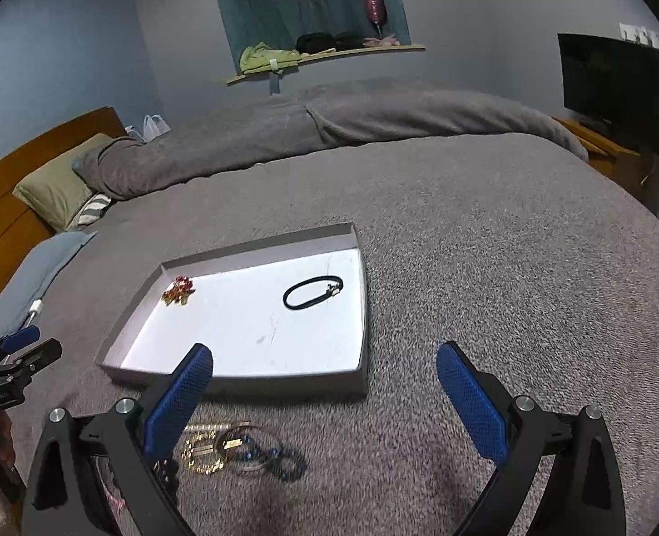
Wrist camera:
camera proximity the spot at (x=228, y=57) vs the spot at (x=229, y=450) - the spot at (x=229, y=450)
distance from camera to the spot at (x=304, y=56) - 173.1 cm
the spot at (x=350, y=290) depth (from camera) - 27.4 cm
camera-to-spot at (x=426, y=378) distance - 18.2 cm
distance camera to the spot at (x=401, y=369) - 19.6 cm
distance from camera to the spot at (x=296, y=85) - 188.6 cm
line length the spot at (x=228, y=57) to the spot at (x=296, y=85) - 63.9 cm
